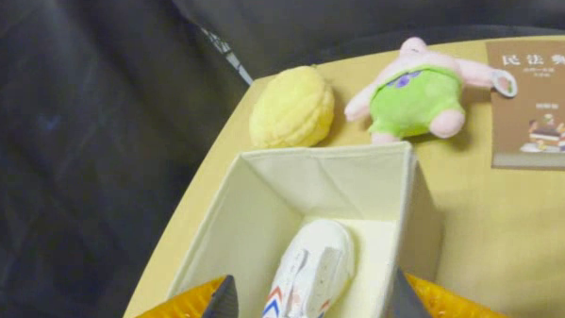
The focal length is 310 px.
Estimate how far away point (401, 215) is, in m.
0.195
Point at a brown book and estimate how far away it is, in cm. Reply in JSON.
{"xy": [548, 105], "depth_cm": 33.0}
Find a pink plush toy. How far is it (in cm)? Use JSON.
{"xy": [420, 92], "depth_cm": 37.1}
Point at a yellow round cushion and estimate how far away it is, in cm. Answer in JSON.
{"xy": [290, 107], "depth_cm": 50.7}
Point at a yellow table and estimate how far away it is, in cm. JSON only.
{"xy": [536, 237], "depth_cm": 27.7}
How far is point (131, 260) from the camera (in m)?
0.663
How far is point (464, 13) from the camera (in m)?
0.578
